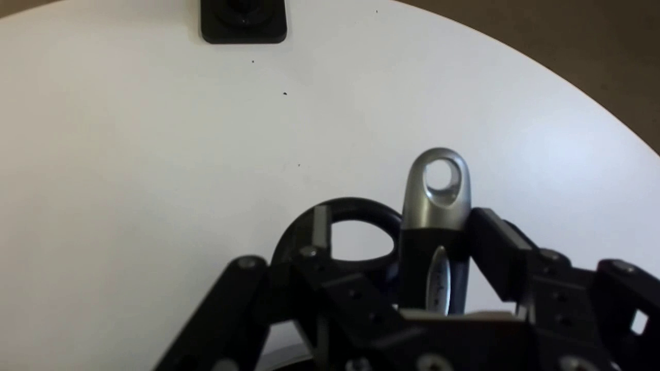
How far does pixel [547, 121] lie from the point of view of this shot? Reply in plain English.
Pixel [547, 121] has a depth from the camera of 37.1 cm.
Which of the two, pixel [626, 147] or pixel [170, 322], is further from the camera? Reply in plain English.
Between pixel [626, 147] and pixel [170, 322], the greater distance from the camera belongs to pixel [626, 147].
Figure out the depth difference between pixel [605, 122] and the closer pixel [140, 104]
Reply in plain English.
The distance from the camera to pixel [605, 122] exceeds that to pixel [140, 104] by 6.0 cm.
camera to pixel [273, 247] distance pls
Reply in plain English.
Measured from the camera, pixel [273, 247] is 29.5 cm away.
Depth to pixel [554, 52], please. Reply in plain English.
Seen from the camera, pixel [554, 52] lies at a depth of 145.8 cm.
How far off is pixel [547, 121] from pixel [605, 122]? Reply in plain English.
distance from pixel [605, 122] to pixel [547, 121] is roughly 6.3 cm
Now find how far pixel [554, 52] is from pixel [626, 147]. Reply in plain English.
The direct distance between pixel [626, 147] and pixel [554, 52] works out to 131.5 cm.
